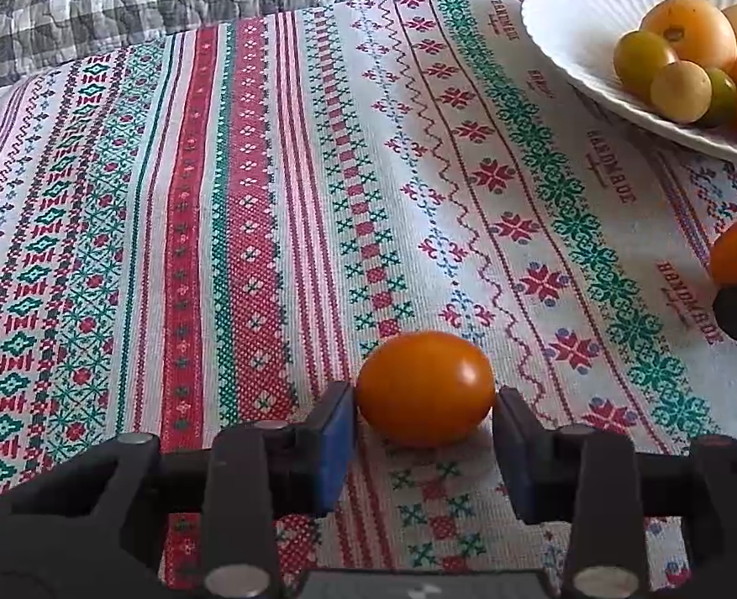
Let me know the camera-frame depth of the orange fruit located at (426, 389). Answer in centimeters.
about 15 centimeters
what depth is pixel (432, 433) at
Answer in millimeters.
about 148 millimeters
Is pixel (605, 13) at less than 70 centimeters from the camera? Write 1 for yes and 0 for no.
1
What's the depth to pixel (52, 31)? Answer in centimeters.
about 33 centimeters
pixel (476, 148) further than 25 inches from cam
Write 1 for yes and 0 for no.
0
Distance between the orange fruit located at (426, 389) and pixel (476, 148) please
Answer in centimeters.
about 14 centimeters
